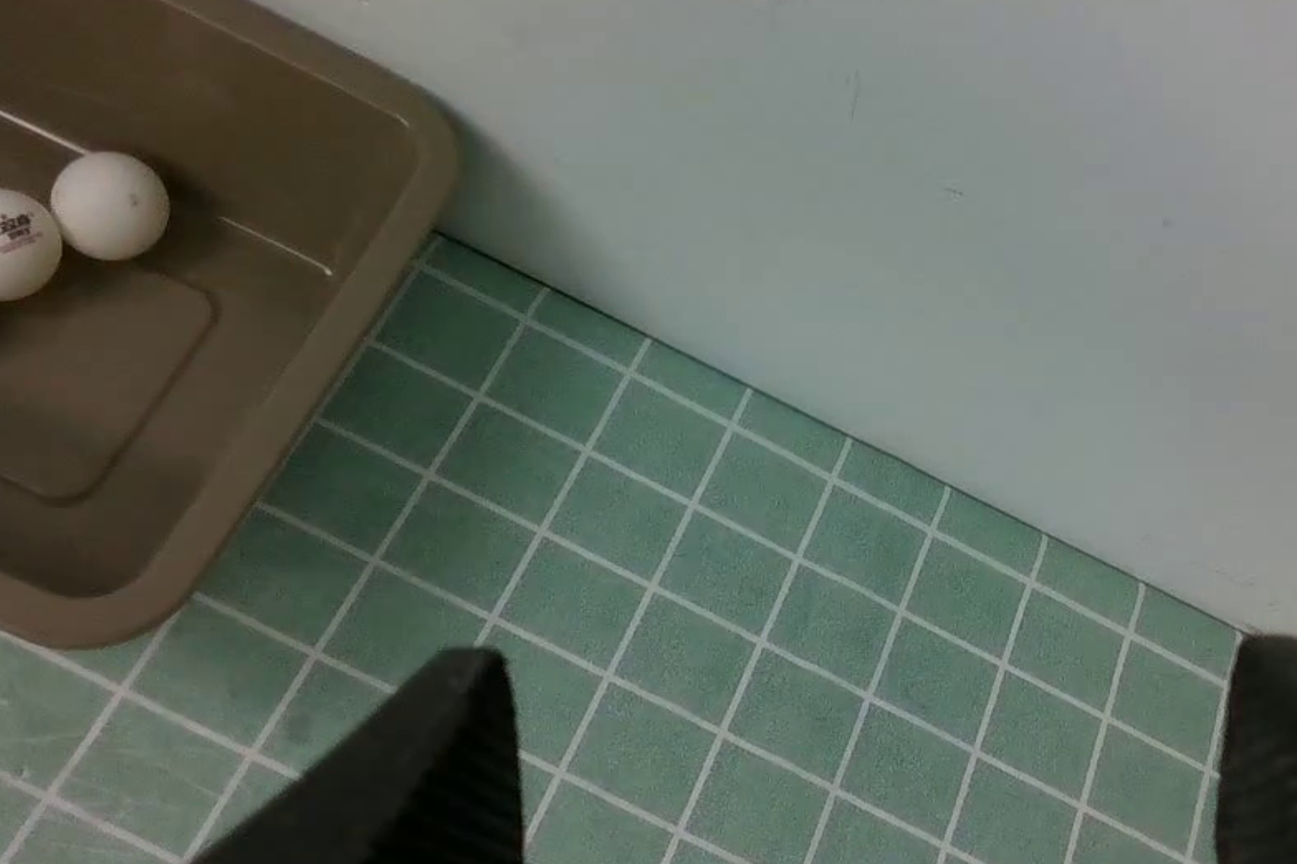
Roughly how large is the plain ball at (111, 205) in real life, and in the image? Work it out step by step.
Physical size ≈ 4.0 cm
Edge pixels: (90, 154), (132, 257)
Size in the image = sqrt((132 - 90)^2 + (257 - 154)^2) = 111 px
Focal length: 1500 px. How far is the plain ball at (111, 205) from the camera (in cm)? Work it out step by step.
Distance from the camera = focal length * physical size / size in the image = 1500 * 4.0 / 111 = 54.1 cm
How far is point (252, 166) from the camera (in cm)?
57.6
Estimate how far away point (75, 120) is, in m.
0.58
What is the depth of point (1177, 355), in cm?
53.0
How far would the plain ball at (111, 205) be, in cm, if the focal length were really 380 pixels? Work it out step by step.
Distance from the camera = focal length * physical size / size in the image = 380 * 4.0 / 111 = 13.7 cm
